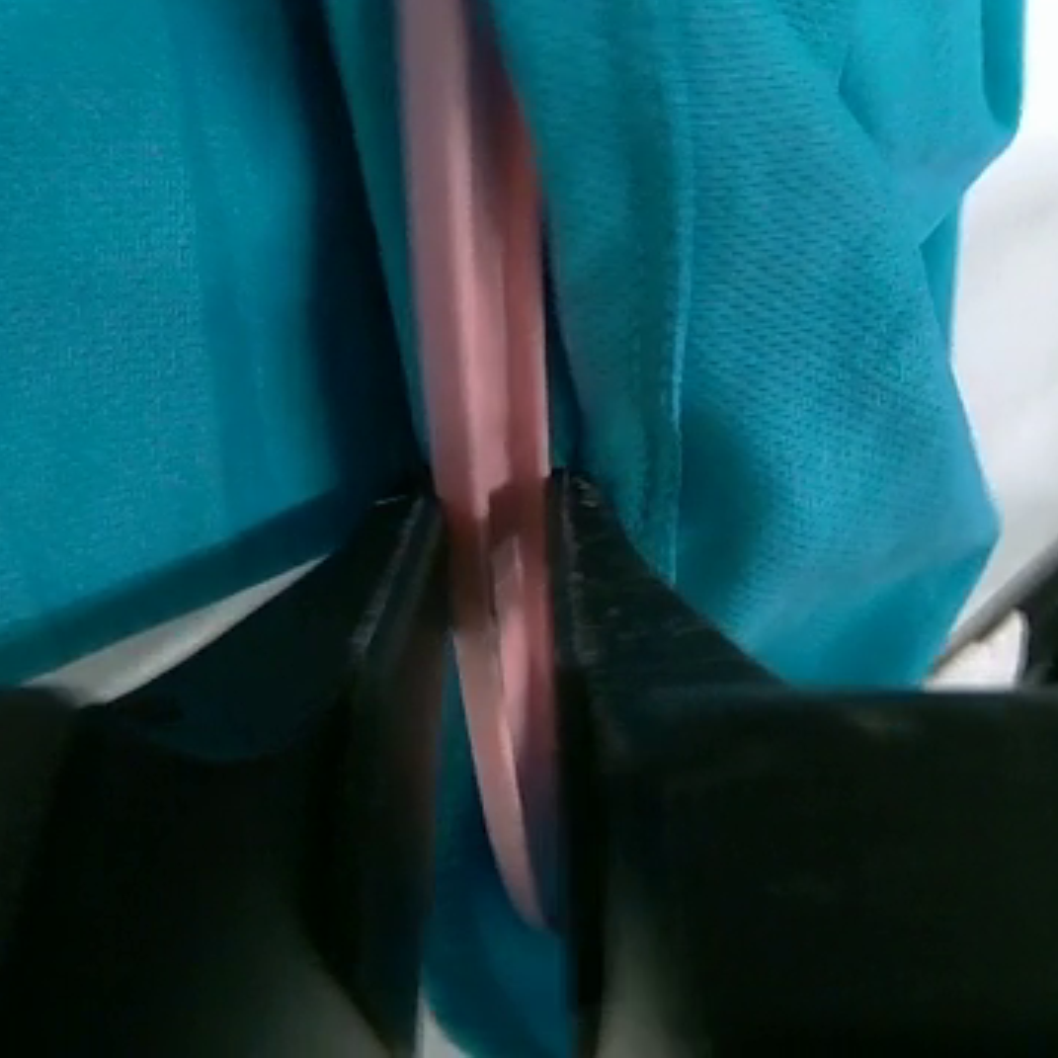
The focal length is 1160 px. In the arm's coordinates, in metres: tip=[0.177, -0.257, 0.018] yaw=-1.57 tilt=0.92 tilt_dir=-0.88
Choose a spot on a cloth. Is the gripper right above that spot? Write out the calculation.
Cloth: at (1, 303)
Where the gripper would land: (433, 462)
Offset right in the picture: about -0.053 m
Offset up in the picture: about 0.035 m
Picture right, in the arm's axes = (cos(yaw), sin(yaw)) = (cos(-1.57), sin(-1.57)) = (0.001, -1.000)
Picture up, in the arm's axes = (-sin(yaw), cos(yaw)) = (1.000, 0.001)
Move = offset right * picture right + offset up * picture up = -0.053 * (0.001, -1.000) + 0.035 * (1.000, 0.001) = (0.035, 0.053) m
Target = tip + move = (0.177, -0.257) + (0.035, 0.053) = (0.212, -0.204) m
Distance to move = sqrt(0.035^2 + 0.053^2) = 0.064 m
Lined up (within 0.02 m)? 0.064 >= 0.02, so no
